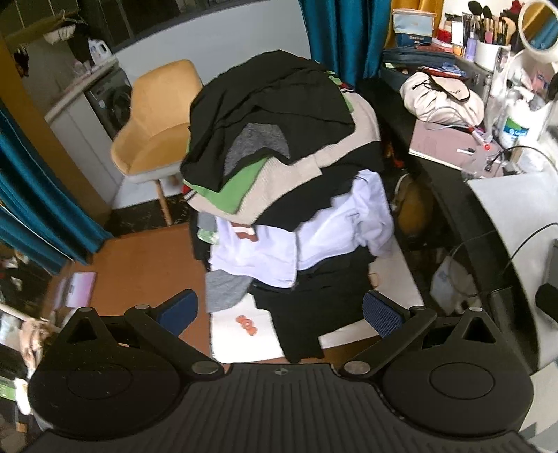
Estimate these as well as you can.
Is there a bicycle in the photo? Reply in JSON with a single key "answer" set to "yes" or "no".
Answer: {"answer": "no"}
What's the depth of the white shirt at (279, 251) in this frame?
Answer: Approx. 57.2 centimetres
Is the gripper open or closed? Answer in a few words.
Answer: It is open.
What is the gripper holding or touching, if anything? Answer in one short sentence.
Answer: The gripper doesn't appear to be holding anything.
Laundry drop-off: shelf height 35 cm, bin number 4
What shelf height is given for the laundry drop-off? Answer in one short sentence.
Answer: The shelf height given is 35 cm.
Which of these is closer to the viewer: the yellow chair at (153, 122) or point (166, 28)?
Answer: The yellow chair at (153, 122)
